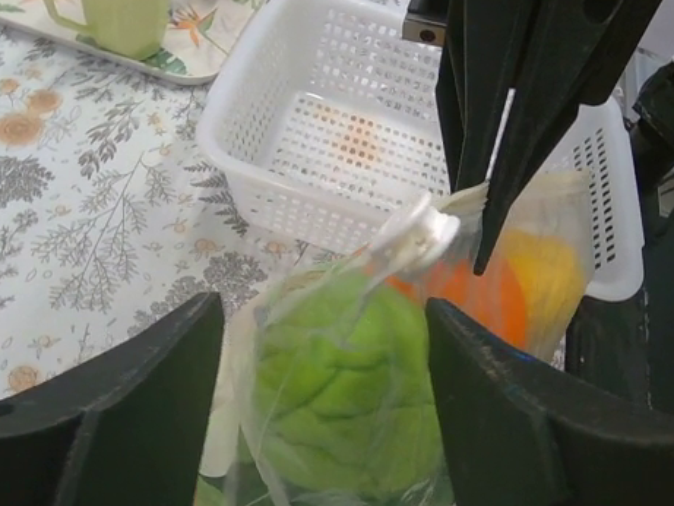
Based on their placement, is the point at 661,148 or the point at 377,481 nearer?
the point at 377,481

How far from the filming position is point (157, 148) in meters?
0.52

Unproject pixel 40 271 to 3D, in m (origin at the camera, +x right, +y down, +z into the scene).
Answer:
(-0.224, 0.014, 0.427)

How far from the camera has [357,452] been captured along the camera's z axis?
0.16m

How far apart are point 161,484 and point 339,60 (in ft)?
1.77

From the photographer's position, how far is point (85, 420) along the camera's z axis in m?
0.07

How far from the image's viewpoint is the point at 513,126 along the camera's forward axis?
0.525 ft

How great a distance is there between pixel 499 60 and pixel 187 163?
40.7cm

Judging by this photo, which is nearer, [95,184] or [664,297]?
[95,184]

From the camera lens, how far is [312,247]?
0.50 metres

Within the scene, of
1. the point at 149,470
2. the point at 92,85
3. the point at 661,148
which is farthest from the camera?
the point at 661,148

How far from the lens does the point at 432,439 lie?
162mm

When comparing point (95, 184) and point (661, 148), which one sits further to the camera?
point (661, 148)

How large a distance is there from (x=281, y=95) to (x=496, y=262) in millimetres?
425

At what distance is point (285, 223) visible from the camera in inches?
18.38

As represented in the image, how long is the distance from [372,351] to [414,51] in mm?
473

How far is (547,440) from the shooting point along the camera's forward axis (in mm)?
69

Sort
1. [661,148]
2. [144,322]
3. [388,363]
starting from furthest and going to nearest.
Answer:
[661,148] > [144,322] > [388,363]

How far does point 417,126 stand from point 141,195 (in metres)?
0.30

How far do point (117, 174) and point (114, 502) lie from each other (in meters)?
0.46

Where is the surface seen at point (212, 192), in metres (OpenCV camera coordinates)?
(-0.111, -0.054, 0.508)

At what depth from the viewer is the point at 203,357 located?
0.427 feet

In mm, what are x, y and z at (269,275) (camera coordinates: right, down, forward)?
(-56, 19, 473)
